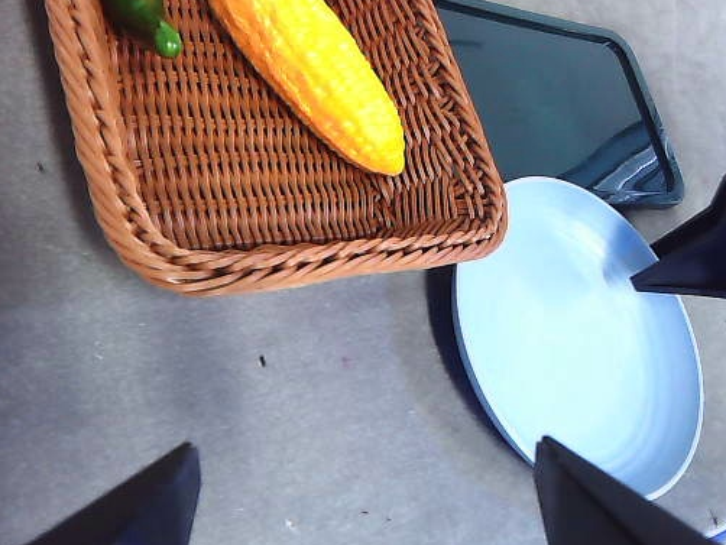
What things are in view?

Wicker basket, corn, green pepper, light blue dish, dark tray, gripper

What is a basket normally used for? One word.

Storage

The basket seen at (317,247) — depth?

approximately 10.3 inches

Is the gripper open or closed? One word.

Open

